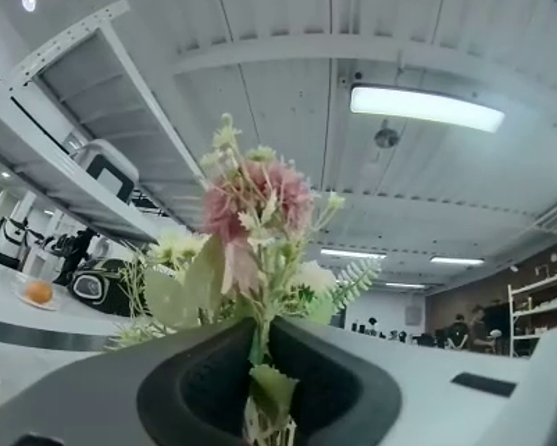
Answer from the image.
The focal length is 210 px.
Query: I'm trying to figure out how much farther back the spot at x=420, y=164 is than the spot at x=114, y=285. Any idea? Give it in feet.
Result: approx. 4 ft
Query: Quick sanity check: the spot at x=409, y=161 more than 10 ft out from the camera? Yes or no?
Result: no
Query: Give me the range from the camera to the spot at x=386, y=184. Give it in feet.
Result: approx. 8 ft
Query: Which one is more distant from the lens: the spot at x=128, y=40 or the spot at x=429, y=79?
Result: the spot at x=429, y=79
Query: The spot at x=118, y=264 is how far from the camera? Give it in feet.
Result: approx. 3 ft
